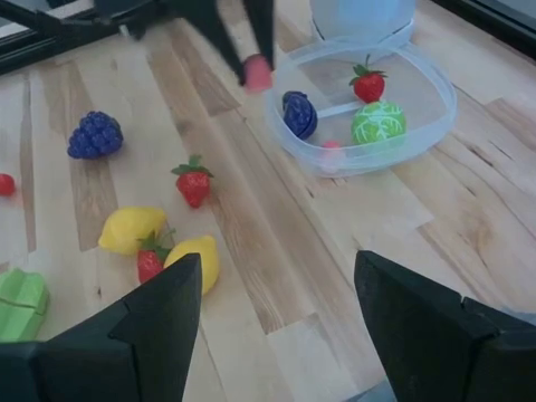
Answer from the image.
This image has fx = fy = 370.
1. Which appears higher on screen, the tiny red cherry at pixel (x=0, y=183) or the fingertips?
The tiny red cherry at pixel (x=0, y=183)
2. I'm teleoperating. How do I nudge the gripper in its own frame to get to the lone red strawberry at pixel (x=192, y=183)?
Left: 2.4 inches, down: 1.9 inches, forward: 9.3 inches
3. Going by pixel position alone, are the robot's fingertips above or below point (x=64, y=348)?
Above
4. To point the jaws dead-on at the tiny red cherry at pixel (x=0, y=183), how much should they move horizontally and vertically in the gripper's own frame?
Left: 11.2 inches, down: 2.6 inches
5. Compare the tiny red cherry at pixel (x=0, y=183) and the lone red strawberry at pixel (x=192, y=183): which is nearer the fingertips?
The lone red strawberry
